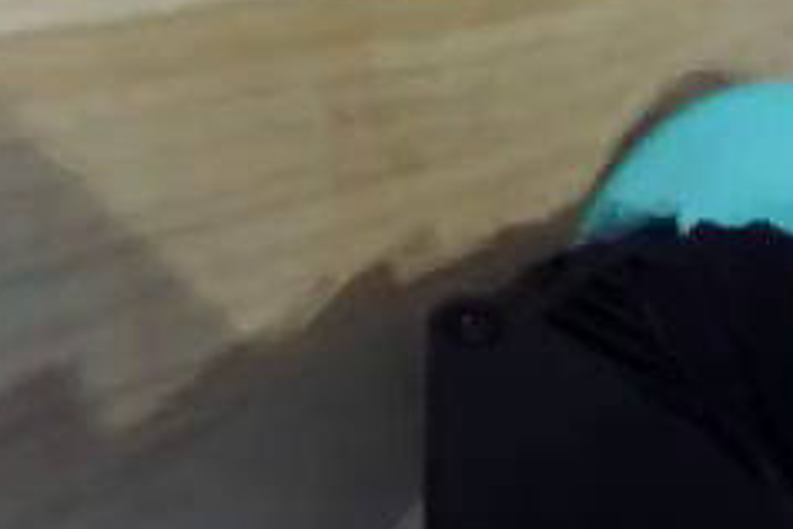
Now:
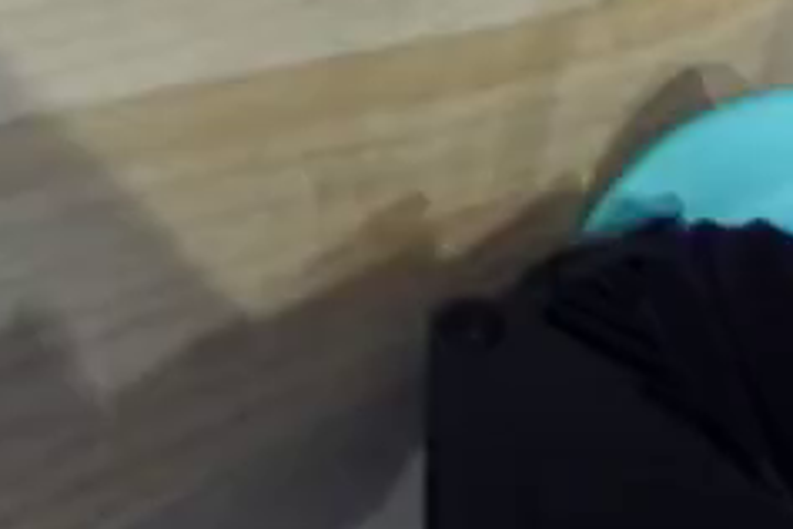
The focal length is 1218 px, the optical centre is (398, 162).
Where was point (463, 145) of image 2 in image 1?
[477, 78]
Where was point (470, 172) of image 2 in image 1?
[485, 105]
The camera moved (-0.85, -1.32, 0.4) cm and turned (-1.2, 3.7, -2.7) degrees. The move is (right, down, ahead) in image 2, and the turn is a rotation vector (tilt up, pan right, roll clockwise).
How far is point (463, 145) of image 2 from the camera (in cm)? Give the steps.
In image 1: (477, 78)
Lens distortion: small
Without the rotation = (477, 78) rotated by (1.2, -3.7, 2.7) degrees = (403, 55)
Disparity in y = 55 − 145 = -90 px
Pixels from centre = 55 − 162 = -107 px
Depth = (focal length × move down − pixels from centre × move ahead) / disparity = (1218 × (-1.32) − (-107) × 0.4) / (-90) = (-1607.76 − (-42.8)) / (-90) = -1564.96 / (-90) = 17.4 cm
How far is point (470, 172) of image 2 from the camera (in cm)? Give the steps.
In image 1: (485, 105)
Lens distortion: small
Without the rotation = (485, 105) rotated by (1.2, -3.7, 2.7) degrees = (409, 82)
Disparity in y = 82 − 172 = -90 px
Pixels from centre = 82 − 162 = -80 px
Depth = (focal length × move down − pixels from centre × move ahead) / disparity = (1218 × (-1.32) − (-80) × 0.4) / (-90) = (-1607.76 − (-32)) / (-90) = -1575.76 / (-90) = 17.5 cm
